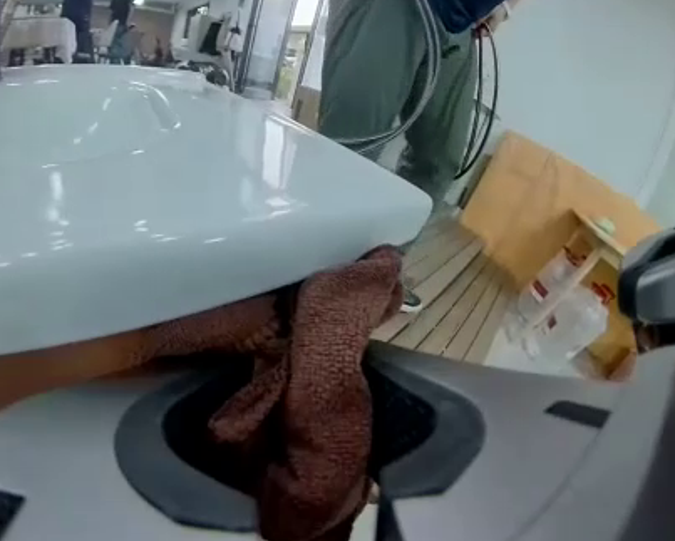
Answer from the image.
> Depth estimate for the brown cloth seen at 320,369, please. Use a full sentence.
The brown cloth seen at 320,369 is at a depth of 0.08 meters.
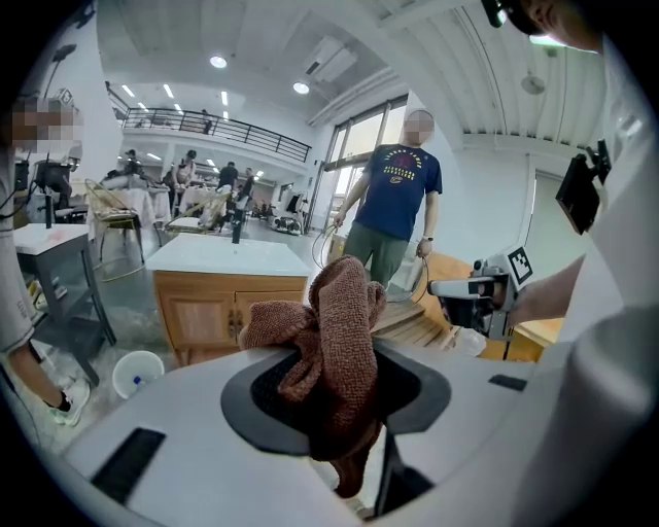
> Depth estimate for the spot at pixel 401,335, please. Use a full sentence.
The spot at pixel 401,335 is at a depth of 1.48 meters.
